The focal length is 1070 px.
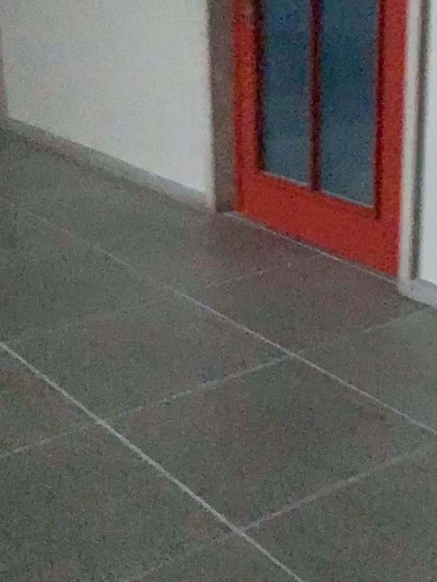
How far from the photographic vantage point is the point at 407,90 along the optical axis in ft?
12.0

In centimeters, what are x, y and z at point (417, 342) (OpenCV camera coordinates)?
(65, 17, 346)

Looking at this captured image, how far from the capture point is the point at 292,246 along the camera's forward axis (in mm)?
4385

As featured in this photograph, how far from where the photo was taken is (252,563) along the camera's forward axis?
2.40 meters

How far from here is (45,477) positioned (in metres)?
2.78

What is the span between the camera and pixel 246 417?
3.03 metres

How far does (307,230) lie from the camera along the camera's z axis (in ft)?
14.4

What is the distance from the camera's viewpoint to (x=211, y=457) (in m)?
2.83

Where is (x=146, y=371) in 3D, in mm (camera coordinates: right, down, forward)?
(-220, 247, 3324)

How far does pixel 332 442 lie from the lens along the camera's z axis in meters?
2.88

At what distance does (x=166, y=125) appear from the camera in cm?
495
